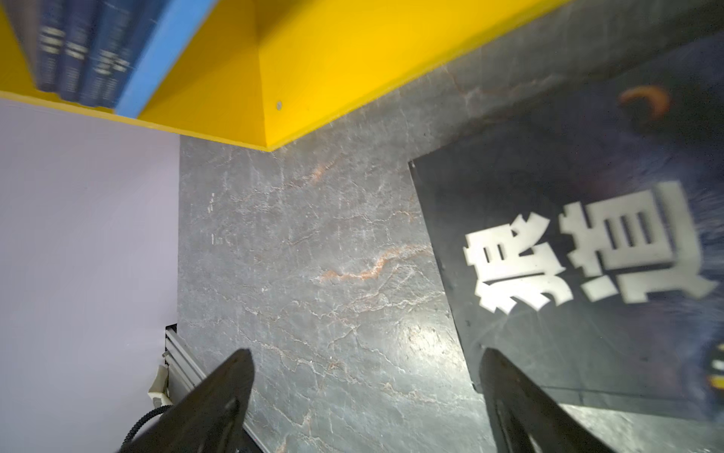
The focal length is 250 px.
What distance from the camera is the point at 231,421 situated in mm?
89

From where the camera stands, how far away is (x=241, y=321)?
14.77 inches

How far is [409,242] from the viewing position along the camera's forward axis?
0.206m

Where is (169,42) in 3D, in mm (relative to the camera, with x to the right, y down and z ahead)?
(-108, -91, 140)

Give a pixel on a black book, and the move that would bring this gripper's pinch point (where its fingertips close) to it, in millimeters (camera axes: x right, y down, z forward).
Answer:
[587, 187], offset (112, -65, 32)

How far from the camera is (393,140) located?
21.3 cm

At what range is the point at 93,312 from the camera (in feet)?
1.545

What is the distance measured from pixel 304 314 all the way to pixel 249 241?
136 mm

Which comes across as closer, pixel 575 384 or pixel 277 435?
pixel 575 384

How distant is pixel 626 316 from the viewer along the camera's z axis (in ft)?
0.403

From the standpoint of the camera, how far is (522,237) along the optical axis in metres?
0.142

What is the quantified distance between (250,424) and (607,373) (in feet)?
1.385

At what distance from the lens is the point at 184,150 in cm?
49.9

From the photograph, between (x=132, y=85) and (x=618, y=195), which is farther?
(x=132, y=85)

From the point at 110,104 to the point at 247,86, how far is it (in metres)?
0.130

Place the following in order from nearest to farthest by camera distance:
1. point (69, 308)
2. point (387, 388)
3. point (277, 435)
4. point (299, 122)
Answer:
point (387, 388) < point (299, 122) < point (277, 435) < point (69, 308)

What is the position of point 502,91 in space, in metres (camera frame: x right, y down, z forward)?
(0.089, -0.077, 0.164)

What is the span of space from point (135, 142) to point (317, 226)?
471 mm
